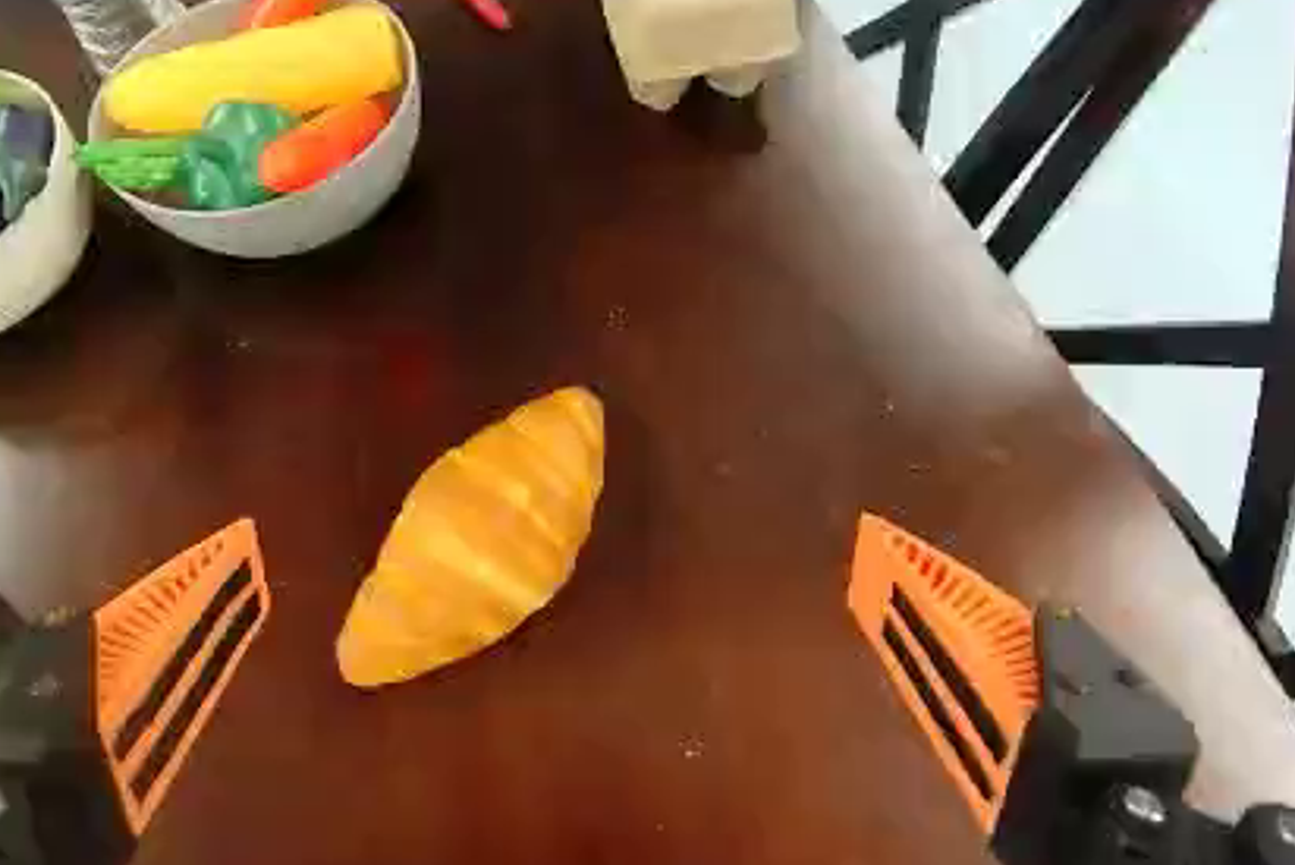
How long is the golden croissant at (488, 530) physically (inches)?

That's around 5.4 in.

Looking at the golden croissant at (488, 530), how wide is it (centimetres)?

About 6.6 cm, judging by the image.

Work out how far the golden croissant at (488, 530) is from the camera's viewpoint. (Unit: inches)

Approximately 10.9 in.

